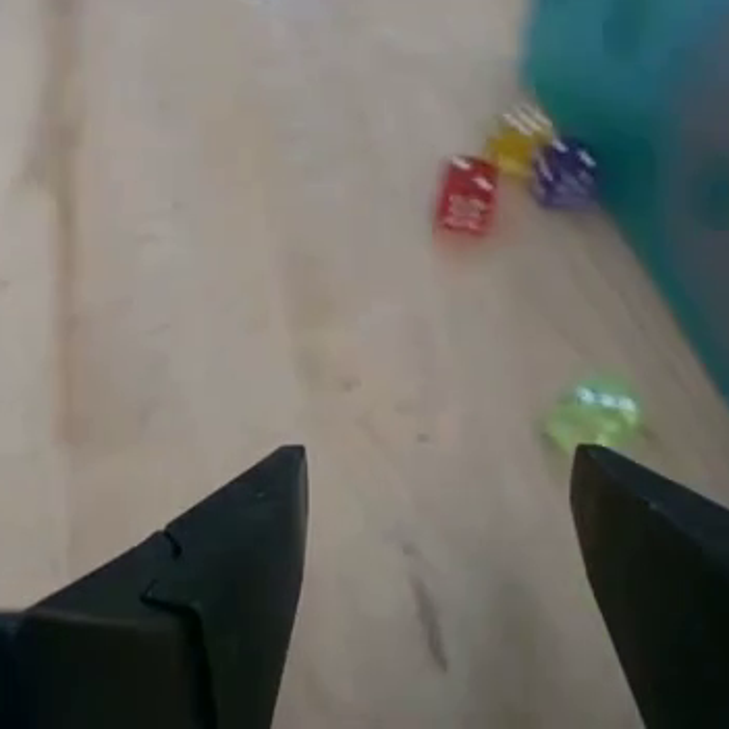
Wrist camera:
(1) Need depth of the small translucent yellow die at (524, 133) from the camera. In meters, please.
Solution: 0.188 meters or so.
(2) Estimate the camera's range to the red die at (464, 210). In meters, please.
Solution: Depth: 0.172 meters.
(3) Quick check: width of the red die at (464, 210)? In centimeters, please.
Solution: About 1.3 centimeters, judging by the image.
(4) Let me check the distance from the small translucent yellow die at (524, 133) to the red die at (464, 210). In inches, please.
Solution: My estimate is 1.4 inches.
